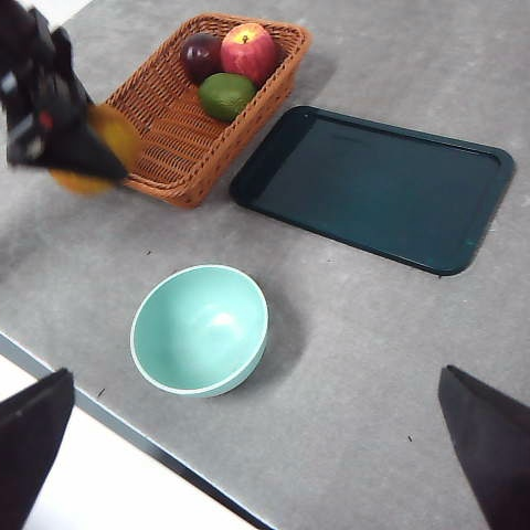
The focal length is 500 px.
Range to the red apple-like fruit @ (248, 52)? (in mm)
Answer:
588
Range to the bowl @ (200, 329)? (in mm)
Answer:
468
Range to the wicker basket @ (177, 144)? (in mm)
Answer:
621
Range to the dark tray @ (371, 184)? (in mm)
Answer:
527
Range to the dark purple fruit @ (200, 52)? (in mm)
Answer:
615
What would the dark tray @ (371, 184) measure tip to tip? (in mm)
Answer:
269
